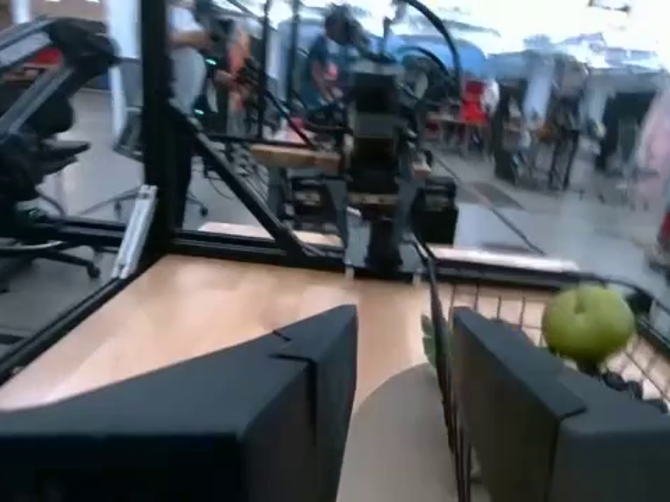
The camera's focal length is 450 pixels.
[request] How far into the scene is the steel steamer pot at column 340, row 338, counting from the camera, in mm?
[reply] I don't see the steel steamer pot anywhere in the frame.
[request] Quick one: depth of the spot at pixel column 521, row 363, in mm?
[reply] approximately 71 mm
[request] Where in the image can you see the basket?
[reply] column 536, row 285
